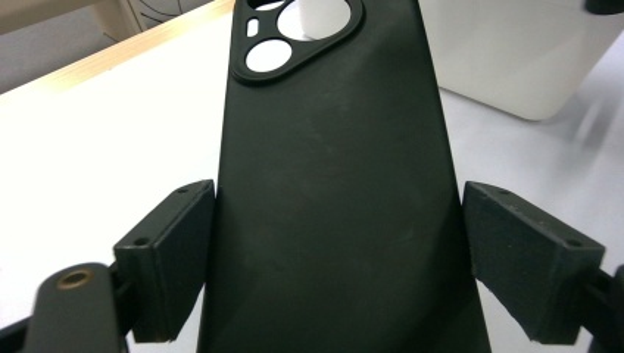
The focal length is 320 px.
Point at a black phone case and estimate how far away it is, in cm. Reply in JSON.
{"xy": [340, 277], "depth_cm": 8.2}
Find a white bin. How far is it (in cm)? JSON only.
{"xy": [518, 49], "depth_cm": 23.0}
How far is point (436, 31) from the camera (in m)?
0.260
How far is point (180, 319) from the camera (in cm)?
7.1
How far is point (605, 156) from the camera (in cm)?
24.1
